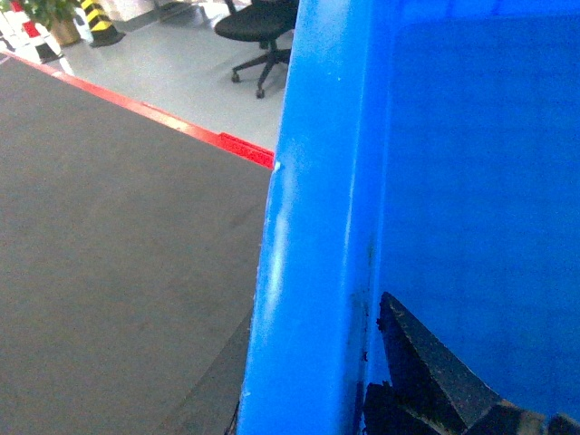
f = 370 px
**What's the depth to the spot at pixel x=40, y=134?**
30.2 inches.

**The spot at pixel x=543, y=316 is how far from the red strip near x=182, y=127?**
27.8 inches.

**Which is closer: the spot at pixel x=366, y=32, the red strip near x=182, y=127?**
The spot at pixel x=366, y=32.

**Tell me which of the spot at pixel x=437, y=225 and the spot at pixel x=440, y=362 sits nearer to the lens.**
The spot at pixel x=440, y=362.

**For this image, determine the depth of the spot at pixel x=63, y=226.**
21.7 inches.

